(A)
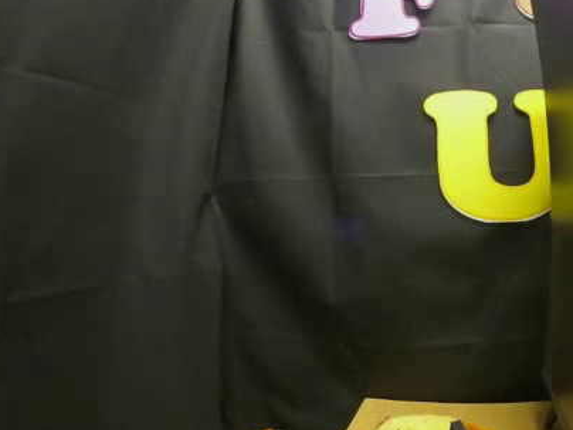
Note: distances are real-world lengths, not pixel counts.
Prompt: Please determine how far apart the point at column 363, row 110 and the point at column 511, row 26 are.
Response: About 42.3 cm.

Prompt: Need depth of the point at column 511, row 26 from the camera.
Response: About 86.8 cm.

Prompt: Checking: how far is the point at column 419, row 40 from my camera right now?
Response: About 93.9 cm.

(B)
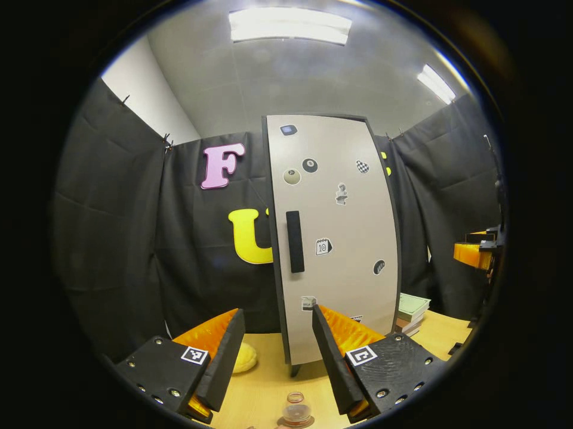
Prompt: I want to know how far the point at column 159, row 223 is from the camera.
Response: About 94.8 cm.

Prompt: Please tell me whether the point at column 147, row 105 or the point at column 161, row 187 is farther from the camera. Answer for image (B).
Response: The point at column 147, row 105.

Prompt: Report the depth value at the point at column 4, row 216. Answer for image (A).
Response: About 63.9 cm.

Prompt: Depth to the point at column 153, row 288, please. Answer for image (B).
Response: About 79.5 cm.

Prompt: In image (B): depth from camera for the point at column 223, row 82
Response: About 176.9 cm.

